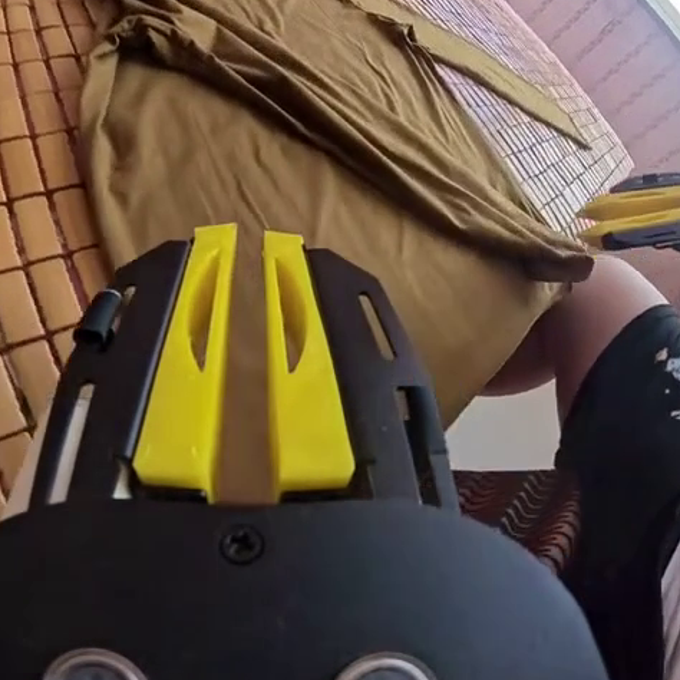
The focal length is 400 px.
Pixel 62,228: more than 4 inches from the lens or not?
A: Yes B: No
A
Tell me: pixel 400,250 or pixel 138,444, which is nearer the camera?
A: pixel 138,444 B: pixel 400,250
A
Is pixel 149,319 set back farther from the camera than pixel 270,85?
A: Yes B: No
B
Tell me how far it is between pixel 270,85 and pixel 62,228.
A: 15.7 inches B: 3.2 inches C: 7.1 inches
C
depth from camera for pixel 36,174
A: 2.9 inches B: 6.2 inches
B
how far pixel 400,250 from pixel 36,174
A: 9.4 inches B: 2.8 inches C: 17.2 inches D: 5.2 inches
A
how about pixel 112,187, is it farther than 10 inches from the camera
A: Yes B: No
B
